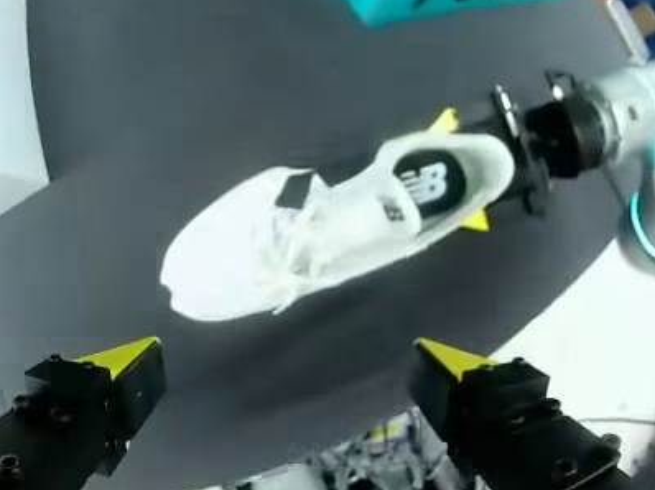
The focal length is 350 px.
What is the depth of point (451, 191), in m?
0.291
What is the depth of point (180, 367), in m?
0.307
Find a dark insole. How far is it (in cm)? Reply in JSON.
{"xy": [432, 176], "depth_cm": 29.2}
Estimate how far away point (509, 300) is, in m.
0.341
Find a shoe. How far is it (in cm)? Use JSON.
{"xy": [293, 231], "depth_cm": 23.8}
